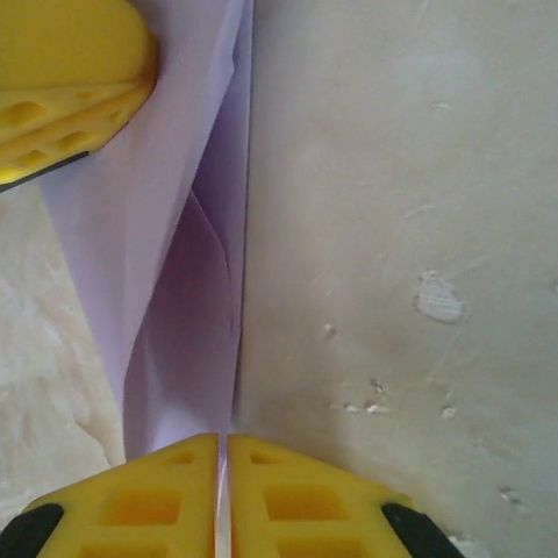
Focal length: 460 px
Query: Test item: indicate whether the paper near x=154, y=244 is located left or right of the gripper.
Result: Left
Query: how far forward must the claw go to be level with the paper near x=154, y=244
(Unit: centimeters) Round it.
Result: 4 cm
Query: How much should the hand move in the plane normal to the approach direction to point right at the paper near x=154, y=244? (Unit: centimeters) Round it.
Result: Left: 2 cm and up: 3 cm
